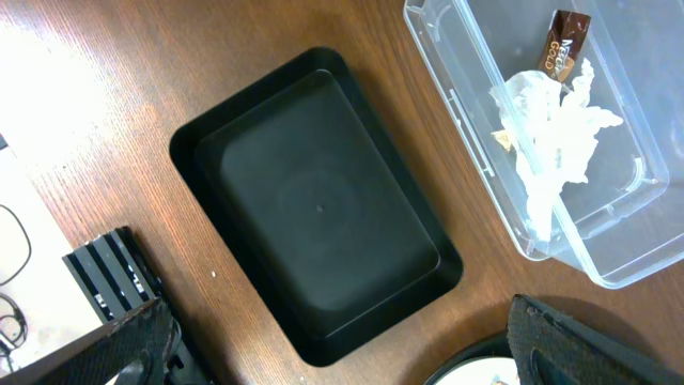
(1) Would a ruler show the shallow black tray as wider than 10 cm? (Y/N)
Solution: Y
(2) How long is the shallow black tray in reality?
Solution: about 28.4 cm
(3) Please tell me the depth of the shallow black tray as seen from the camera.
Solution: about 36.2 cm
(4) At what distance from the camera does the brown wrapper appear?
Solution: about 35.4 cm
